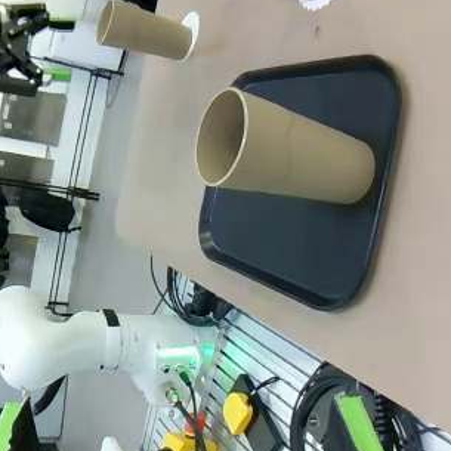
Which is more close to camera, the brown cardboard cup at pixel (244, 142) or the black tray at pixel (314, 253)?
The brown cardboard cup.
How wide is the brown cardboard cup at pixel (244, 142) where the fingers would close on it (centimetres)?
I'd say 7.1 cm.
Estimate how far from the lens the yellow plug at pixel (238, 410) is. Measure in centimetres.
The depth is 84.8 cm.
